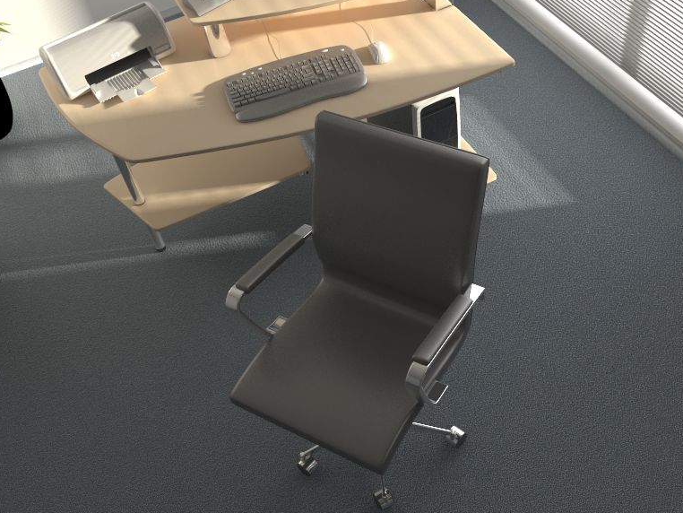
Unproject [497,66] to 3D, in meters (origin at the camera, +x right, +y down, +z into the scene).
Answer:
(0.52, -0.63, 2.68)

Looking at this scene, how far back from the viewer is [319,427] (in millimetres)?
2086

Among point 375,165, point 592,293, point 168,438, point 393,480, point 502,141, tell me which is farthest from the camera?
point 502,141

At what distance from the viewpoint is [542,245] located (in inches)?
122

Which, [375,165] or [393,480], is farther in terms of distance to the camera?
[393,480]

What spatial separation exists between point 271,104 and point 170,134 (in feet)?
1.14

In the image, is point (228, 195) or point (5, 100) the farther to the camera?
point (5, 100)

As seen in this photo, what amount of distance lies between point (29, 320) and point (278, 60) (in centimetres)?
144

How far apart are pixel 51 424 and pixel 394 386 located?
140cm

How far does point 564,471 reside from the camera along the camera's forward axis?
8.15 ft

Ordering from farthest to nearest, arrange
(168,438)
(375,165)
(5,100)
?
1. (5,100)
2. (168,438)
3. (375,165)

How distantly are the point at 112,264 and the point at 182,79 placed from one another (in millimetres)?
898

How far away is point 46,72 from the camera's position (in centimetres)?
299

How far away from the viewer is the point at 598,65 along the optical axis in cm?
369

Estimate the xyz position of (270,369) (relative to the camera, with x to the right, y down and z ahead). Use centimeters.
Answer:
(-20, 32, 221)

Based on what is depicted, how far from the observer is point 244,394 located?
2.18 meters

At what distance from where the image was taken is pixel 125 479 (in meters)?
2.66

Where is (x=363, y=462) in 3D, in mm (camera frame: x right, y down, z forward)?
(56, 527, 2020)

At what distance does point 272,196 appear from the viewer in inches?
136

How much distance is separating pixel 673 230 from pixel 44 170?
2.79 meters

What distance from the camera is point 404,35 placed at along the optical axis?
2856 mm

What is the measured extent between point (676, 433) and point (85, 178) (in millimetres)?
2704

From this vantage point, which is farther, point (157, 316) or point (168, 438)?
point (157, 316)
